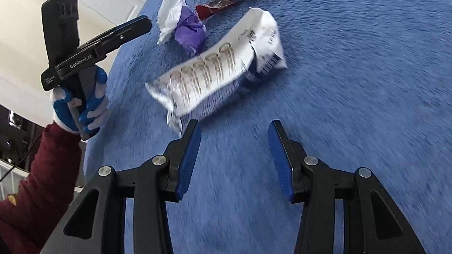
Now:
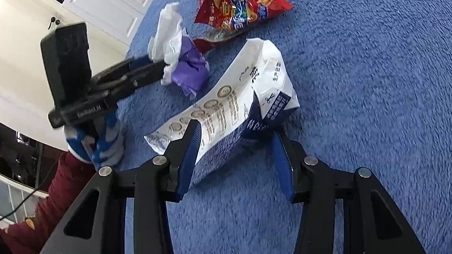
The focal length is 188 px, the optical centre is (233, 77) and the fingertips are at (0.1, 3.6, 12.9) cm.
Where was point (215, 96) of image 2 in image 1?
[217, 51]
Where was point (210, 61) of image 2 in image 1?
[207, 25]
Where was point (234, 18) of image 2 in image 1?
out of view
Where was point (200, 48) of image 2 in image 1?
[201, 13]
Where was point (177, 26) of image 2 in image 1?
out of view
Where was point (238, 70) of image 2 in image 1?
[238, 32]
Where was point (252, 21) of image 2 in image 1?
out of view
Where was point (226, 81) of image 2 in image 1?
[227, 39]
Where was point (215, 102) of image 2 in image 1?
[215, 55]
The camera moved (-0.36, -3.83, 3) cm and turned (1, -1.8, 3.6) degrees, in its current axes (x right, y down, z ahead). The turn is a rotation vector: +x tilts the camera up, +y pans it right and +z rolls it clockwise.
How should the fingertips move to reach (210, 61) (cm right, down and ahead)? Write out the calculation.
In image 1: (207, 25)
Lens distortion: small
With the camera's turn undone = (207, 25) rotated by (-1, 1.8, -3.6) degrees = (210, 30)
Disparity in y = 30 − 61 = -31 px
Pixels from centre = 30 − 77 = -47 px
Depth = (focal length × move down − pixels from centre × move ahead) / disparity = (188 × (-3.83) − (-47) × 3) / (-31) = (-720.04 − (-141)) / (-31) = -579.04 / (-31) = 18.7 cm
Right of the camera = (x − centre x) × depth / focal length = (210 − 233) × 18.7 / 188 = -2.3 cm
Down from the camera = (y − centre y) × depth / focal length = (61 − 77) × 18.7 / 188 = -1.6 cm
From the fingertips = (right, down, depth) − fingertips = (-2.3, -1.6, 18.7) − (0.1, 3.6, 12.9) = (-2.4, -5.2, 5.8) cm
Would the fingertips close on that exact spot? no
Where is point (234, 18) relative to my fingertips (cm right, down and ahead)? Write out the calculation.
In image 1: out of view, so can't triangulate
Depth by eye ≈ 15.9 cm
Right of the camera = (x − centre x) × depth / focal length = (234 − 233) × 15.9 / 188 = 0.1 cm
Down from the camera = (y − centre y) × depth / focal length = (18 − 77) × 15.9 / 188 = -5.0 cm
From the fingertips = (right, down, depth) − fingertips = (0.1, -5.0, 15.9) − (0.1, 3.6, 12.9) = (0.0, -8.6, 3.0) cm
Would the fingertips close on that exact spot? no
